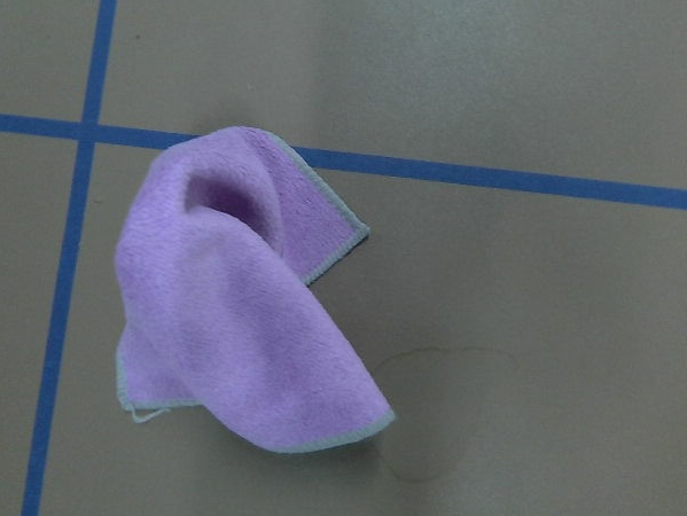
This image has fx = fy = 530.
Measured from the camera, point (251, 0) is 29 cm away.
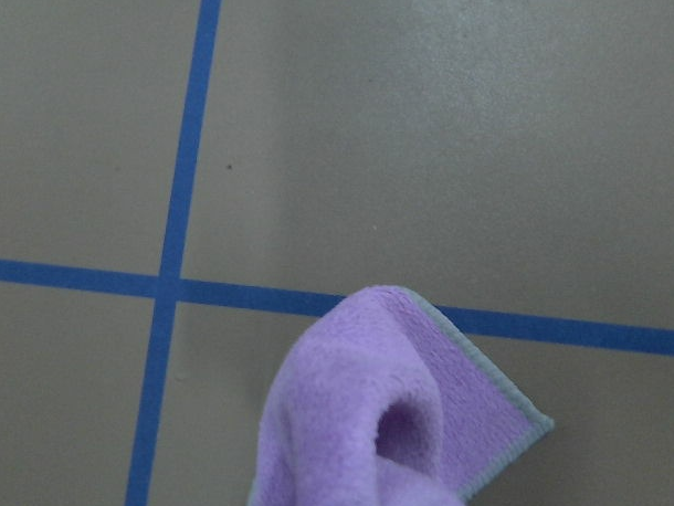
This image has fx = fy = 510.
Measured from the camera, point (211, 291) is 22 cm away.
